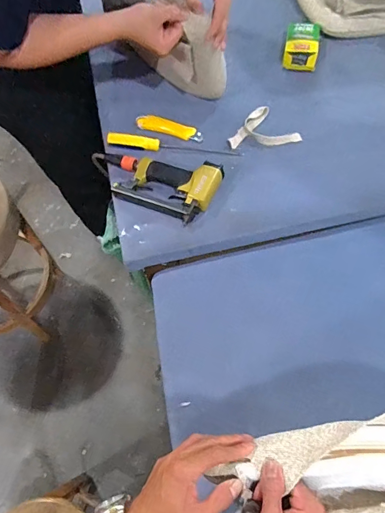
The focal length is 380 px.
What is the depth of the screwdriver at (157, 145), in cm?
82.3
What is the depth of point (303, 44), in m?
0.90
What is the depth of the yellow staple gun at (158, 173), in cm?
78.0
